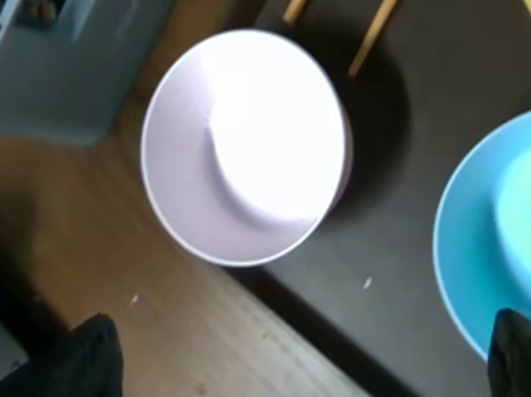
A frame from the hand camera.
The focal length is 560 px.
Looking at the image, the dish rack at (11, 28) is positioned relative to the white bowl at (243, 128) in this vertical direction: up.
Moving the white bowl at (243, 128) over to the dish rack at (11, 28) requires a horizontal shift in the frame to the left.
